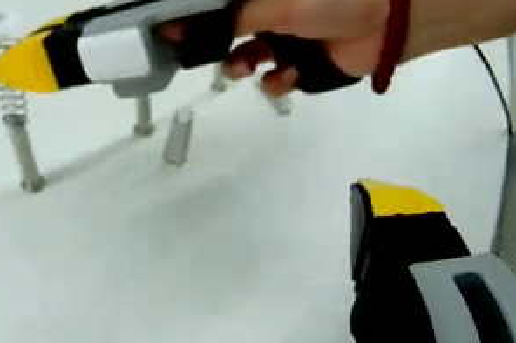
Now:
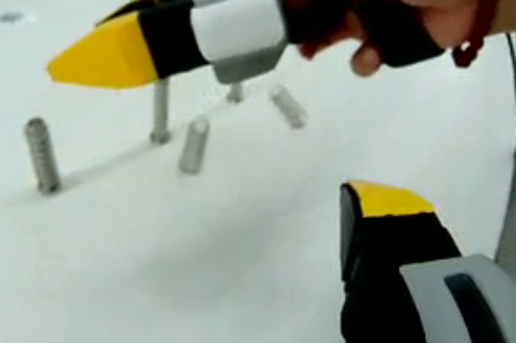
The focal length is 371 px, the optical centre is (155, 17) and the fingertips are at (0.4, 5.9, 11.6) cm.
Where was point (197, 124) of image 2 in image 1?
[181, 115]
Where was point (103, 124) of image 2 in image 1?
[85, 118]
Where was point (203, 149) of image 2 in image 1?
[188, 139]
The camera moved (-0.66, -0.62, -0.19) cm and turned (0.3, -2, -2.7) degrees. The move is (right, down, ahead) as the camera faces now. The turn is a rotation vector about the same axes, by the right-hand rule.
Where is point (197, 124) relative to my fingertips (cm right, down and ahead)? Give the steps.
Match in image 1: (181, 115)
Lens distortion: small
Without the rotation = (181, 115) rotated by (-0.3, 2, 2.7) degrees = (189, 119)
Disparity in x = 189 - 197 = -8 px, too small to triangulate
Depth ≈ 29.2 cm
Right of the camera ≈ 3.4 cm
Down from the camera ≈ 8.7 cm
Offset = (right, down, depth) - fingertips = (3.4, 8.7, 29.2) - (0.4, 5.9, 11.6) = (3.0, 2.8, 17.6) cm
Between the fingers? no
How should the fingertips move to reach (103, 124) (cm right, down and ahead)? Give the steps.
Match in image 1: (85, 118)
Lens distortion: small
Without the rotation = (85, 118) rotated by (-0.3, 2, 2.7) degrees = (94, 116)
Disparity in x = 94 - 103 = -9 px, too small to triangulate
Depth ≈ 29.8 cm
Right of the camera ≈ -4.3 cm
Down from the camera ≈ 8.9 cm
Offset = (right, down, depth) - fingertips = (-4.3, 8.9, 29.8) - (0.4, 5.9, 11.6) = (-4.7, 3.0, 18.2) cm
Between the fingers? no
